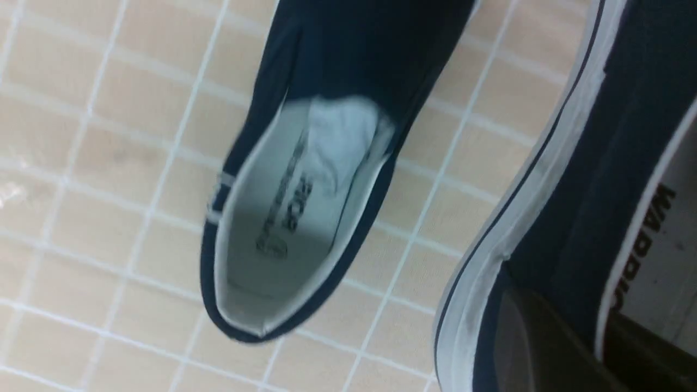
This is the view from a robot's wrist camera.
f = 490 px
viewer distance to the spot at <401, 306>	296 millimetres.
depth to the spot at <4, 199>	268 millimetres.
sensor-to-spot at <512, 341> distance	104 millimetres.
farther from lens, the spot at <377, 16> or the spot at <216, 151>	The spot at <216, 151>.
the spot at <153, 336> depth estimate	287 millimetres.
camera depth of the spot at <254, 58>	266 millimetres.
